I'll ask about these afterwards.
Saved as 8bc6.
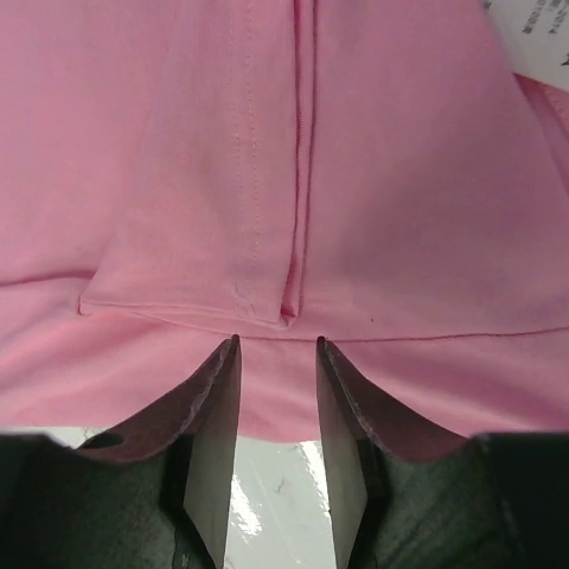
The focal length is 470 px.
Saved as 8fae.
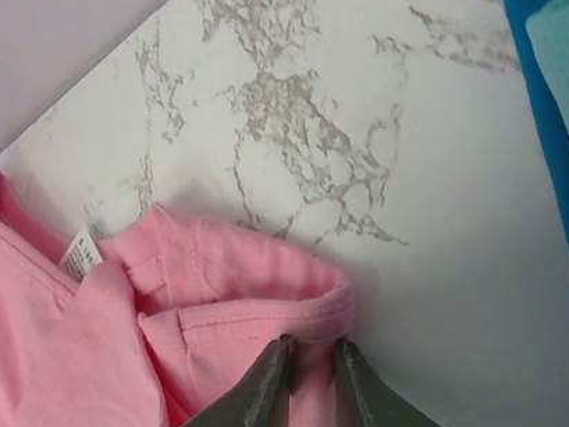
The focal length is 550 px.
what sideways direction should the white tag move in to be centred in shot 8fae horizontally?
Right.
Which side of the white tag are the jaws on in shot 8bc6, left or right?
Left.
